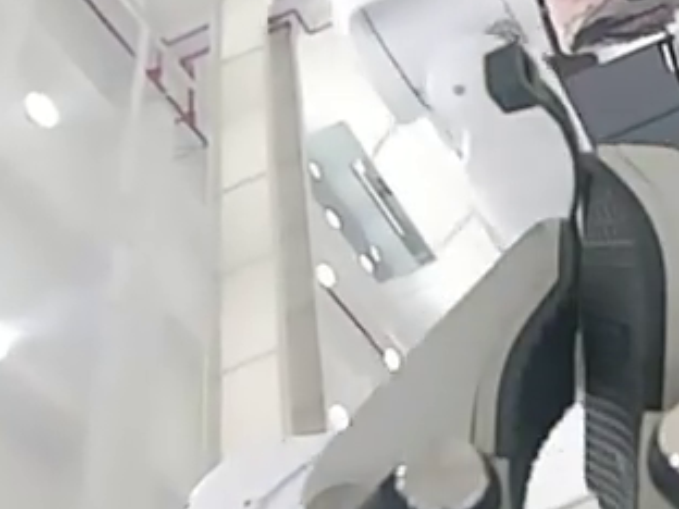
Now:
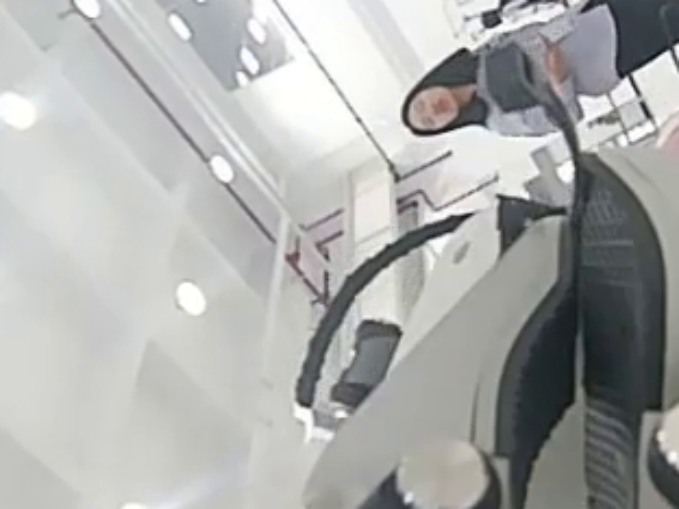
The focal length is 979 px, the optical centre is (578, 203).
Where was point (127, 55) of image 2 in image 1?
out of view
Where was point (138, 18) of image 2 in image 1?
out of view
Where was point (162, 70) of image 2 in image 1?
out of view
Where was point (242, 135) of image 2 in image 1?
out of view
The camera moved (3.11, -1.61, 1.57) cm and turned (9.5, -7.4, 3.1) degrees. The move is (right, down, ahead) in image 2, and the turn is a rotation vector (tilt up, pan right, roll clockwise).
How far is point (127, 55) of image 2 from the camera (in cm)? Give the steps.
Match in image 1: out of view, so can't triangulate
Estimated depth ≈ 735.3 cm
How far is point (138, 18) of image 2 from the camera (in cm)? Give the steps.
Match in image 1: out of view, so can't triangulate
Estimated depth ≈ 726.5 cm
